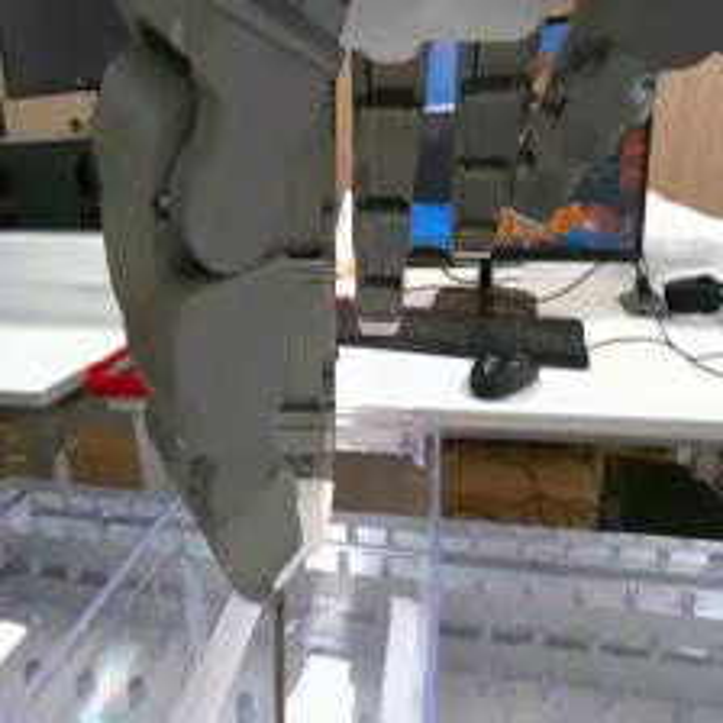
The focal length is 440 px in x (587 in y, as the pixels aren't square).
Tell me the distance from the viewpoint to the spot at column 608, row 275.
111.6 cm
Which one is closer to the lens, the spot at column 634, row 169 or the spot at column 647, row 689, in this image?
the spot at column 647, row 689
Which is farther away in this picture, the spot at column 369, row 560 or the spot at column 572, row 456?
the spot at column 572, row 456
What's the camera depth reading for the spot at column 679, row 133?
207.4 cm
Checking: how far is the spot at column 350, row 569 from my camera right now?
23.5 cm
